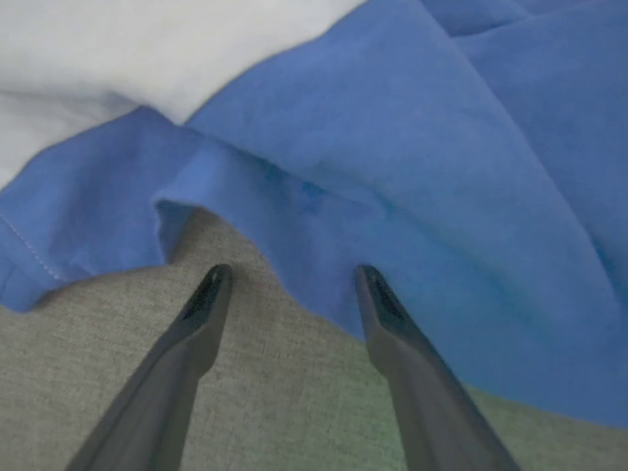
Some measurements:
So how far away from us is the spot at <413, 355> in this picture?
7.5 centimeters
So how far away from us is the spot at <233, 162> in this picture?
9.2 centimeters
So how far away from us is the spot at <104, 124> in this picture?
10.0 centimeters
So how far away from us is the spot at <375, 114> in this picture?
8.5 centimeters
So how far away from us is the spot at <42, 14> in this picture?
8.9 centimeters
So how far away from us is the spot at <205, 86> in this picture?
8.5 centimeters
